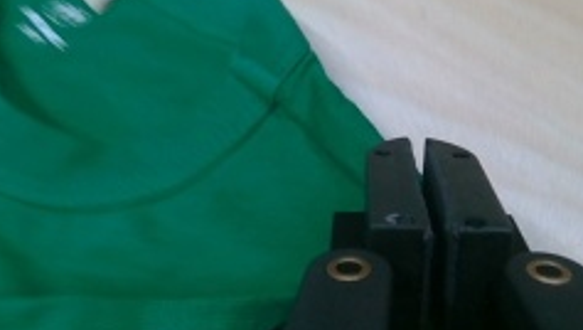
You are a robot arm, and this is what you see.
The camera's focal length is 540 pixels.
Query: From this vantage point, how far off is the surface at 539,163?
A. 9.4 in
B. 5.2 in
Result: B
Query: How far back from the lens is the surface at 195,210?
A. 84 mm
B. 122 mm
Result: B
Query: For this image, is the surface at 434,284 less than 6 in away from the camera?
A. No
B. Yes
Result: B
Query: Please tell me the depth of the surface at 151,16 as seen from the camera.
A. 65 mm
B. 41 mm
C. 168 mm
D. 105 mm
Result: C
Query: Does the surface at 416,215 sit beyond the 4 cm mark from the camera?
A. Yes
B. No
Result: A
